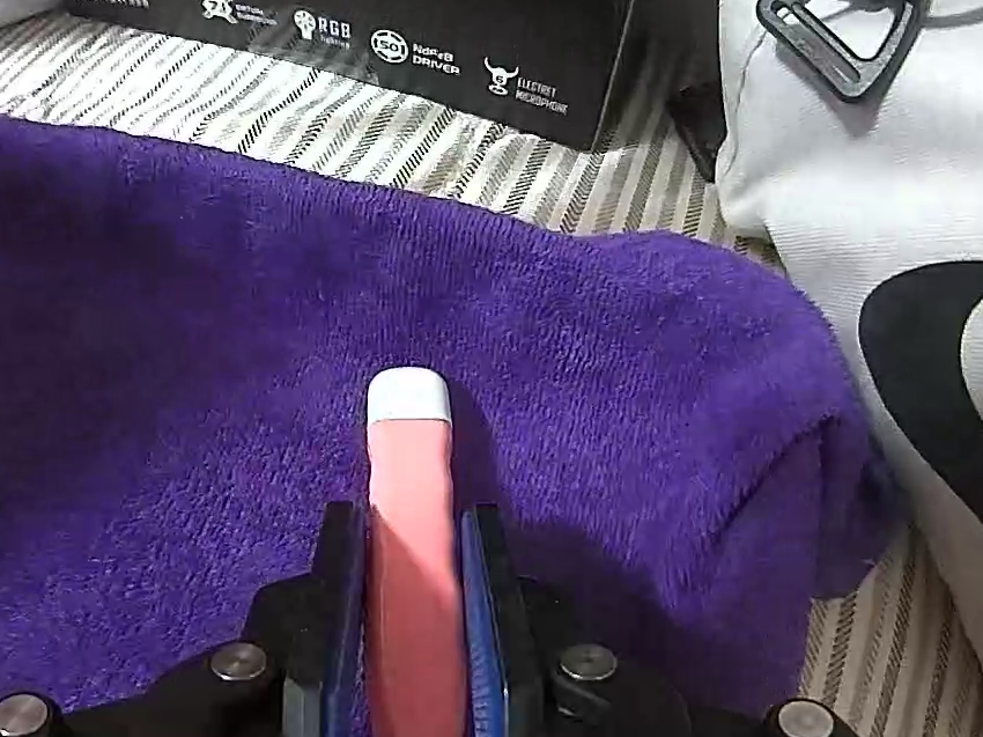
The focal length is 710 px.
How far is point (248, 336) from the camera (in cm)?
15.6
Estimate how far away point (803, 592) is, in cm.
9.9
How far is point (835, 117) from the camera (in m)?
0.126
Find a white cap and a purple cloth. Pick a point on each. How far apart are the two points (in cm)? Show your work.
White cap: at (407, 389), depth ≈ 13.7 cm
Purple cloth: at (80, 411), depth ≈ 14.7 cm
Difference across the image ≈ 7.4 cm
Depth difference = 14.7 − 13.7 = 1.0 cm
Distance = √(difference across the image² + depth difference²) = √(7.4² + 1.0²) = 7.5 cm
